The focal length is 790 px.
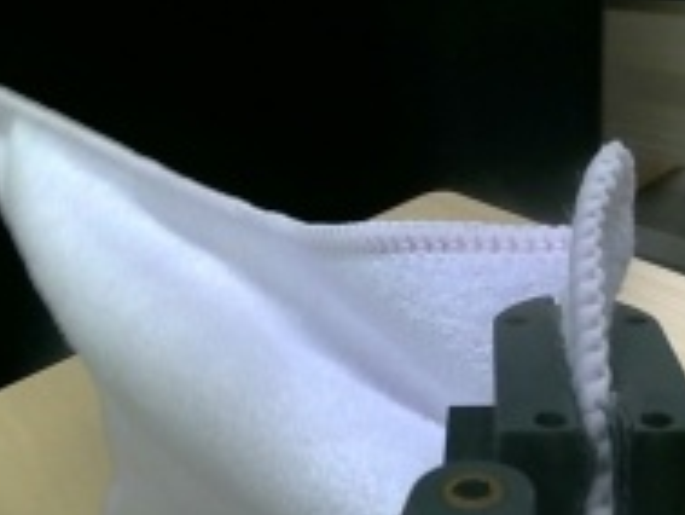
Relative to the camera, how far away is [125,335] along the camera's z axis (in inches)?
8.25

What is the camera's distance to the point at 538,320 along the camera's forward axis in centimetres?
10.4

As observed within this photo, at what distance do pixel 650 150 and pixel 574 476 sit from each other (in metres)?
1.89

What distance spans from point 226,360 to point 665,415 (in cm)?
13.3

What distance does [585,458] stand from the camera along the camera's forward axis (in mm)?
77

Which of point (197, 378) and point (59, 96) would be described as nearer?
point (197, 378)

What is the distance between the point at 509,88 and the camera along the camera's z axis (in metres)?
1.32

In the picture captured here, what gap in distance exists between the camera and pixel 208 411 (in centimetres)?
18.9

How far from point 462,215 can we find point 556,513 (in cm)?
70.3

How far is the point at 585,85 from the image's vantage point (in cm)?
142.4

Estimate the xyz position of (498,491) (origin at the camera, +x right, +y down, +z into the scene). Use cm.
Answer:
(1.4, 2.1, 6.9)

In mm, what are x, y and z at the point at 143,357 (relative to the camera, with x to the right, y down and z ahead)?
(-48, 25, 204)

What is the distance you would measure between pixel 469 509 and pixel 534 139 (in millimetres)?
1393

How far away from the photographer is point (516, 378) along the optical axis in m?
0.09

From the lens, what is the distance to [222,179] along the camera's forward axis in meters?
1.14

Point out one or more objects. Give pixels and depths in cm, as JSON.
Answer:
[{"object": "towel", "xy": [277, 371], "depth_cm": 18.9}]

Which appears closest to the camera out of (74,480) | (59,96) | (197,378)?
(197,378)
